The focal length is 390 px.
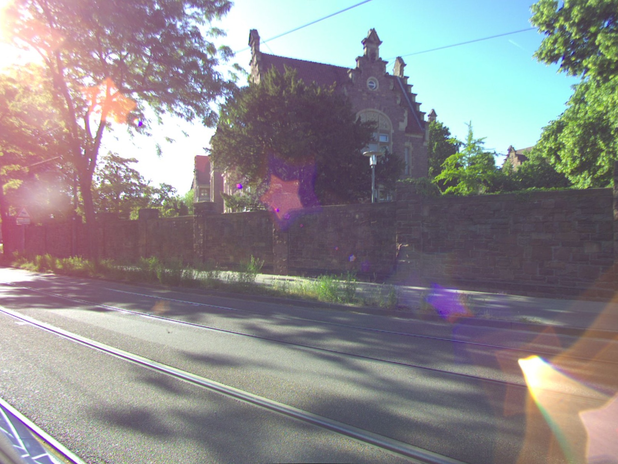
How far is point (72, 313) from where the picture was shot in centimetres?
814

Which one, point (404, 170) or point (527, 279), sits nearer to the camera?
point (527, 279)

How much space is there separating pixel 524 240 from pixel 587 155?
27.2 feet

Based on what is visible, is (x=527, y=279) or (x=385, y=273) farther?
(x=385, y=273)

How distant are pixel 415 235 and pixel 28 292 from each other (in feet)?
37.6

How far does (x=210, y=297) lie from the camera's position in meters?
10.1

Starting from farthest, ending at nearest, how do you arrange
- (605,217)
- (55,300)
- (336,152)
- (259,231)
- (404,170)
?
(404,170)
(336,152)
(259,231)
(55,300)
(605,217)

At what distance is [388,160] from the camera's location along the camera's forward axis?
19.4 m

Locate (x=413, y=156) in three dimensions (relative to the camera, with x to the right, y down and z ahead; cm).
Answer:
(1017, -719, 3739)

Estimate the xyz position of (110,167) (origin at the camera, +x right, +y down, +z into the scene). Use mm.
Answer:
(-23040, -7285, 45009)

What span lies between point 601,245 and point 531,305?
79.5 inches

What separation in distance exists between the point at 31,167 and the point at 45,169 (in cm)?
108

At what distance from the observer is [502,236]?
8.99 meters

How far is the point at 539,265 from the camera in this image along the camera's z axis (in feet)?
27.9

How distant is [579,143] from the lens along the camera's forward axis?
14.3 m

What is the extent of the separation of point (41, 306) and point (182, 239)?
835 cm

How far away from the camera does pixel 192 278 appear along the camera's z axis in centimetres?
1114

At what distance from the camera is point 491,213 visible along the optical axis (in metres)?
9.15

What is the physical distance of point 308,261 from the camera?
12743 millimetres

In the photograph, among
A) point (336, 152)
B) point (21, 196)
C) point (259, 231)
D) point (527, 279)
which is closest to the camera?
point (527, 279)

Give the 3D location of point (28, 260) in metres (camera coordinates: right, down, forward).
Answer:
(-15.37, 1.53, 21.35)

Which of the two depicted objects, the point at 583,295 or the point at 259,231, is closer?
the point at 583,295

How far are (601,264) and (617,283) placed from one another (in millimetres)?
440
